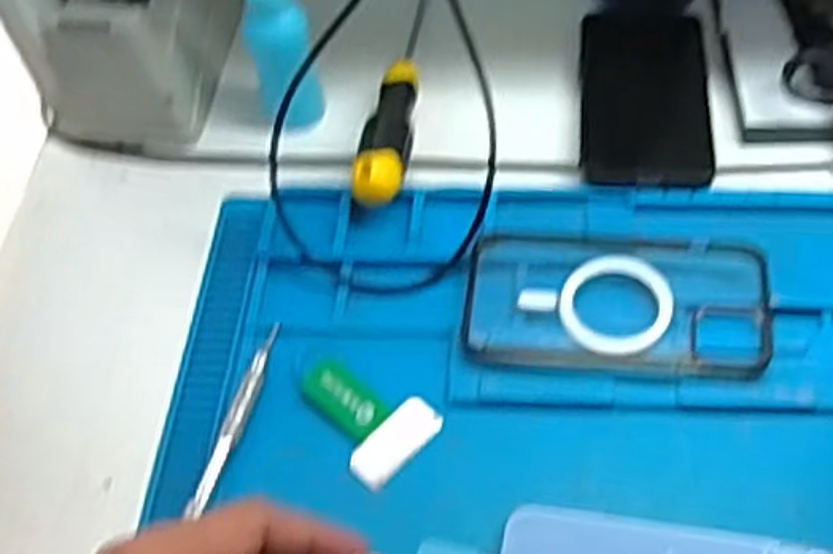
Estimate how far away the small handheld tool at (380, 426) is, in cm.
49.4
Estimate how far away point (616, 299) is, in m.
0.515
